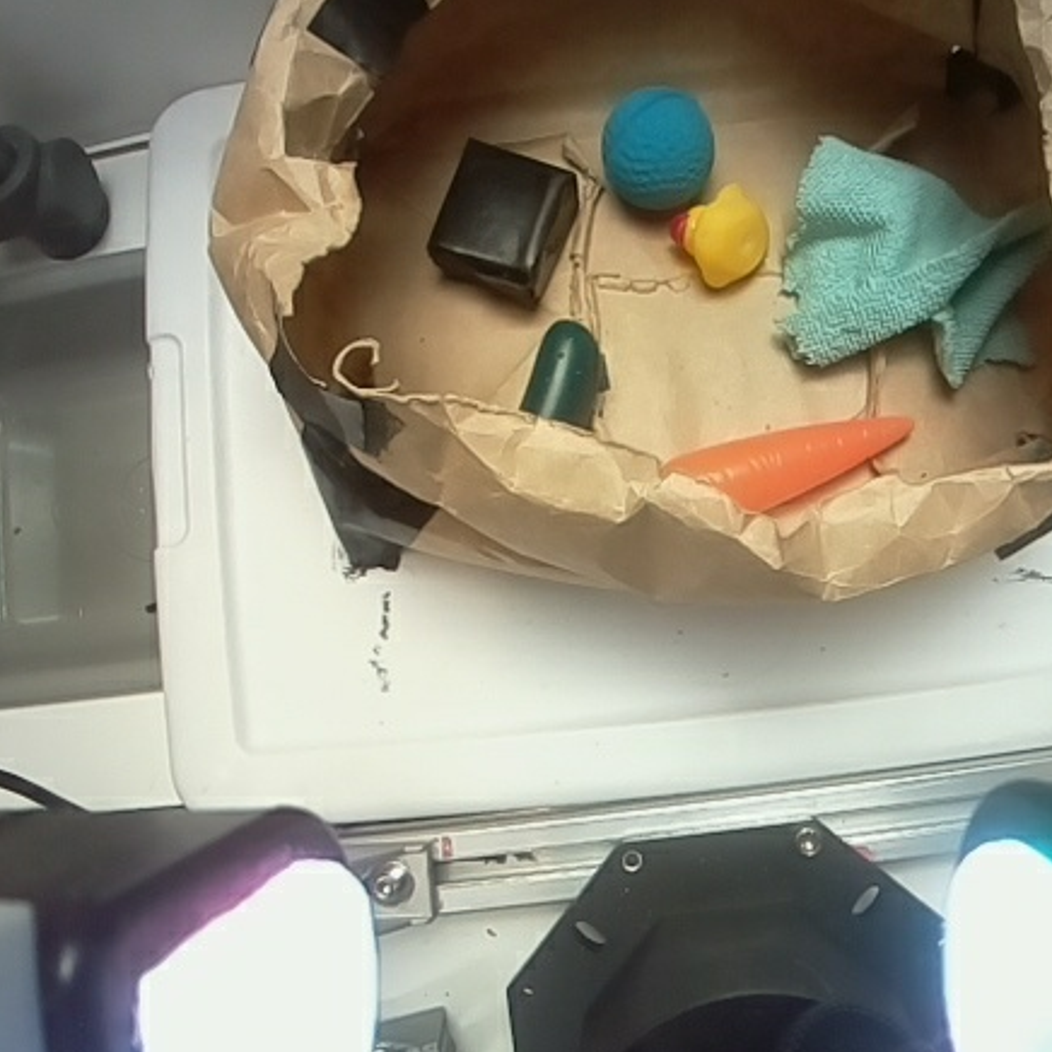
[request] Could you tell me the width of the box located at (x=503, y=218)? Reply in plain English.
[reply] roughly 46mm
[request] Please estimate how far the white lid located at (x=696, y=650) lies from the ball located at (x=659, y=148). Reply in plain English.
[reply] About 178mm, straight-line.
